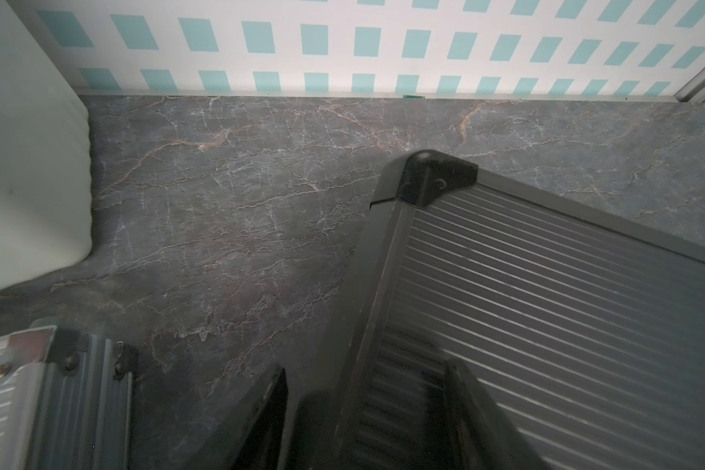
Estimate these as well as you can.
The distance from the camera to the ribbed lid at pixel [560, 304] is 12.5 cm.
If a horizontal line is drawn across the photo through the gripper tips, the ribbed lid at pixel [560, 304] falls above it.
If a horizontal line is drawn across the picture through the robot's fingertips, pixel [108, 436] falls below it.
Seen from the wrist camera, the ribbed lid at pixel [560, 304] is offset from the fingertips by 9.1 cm to the right.
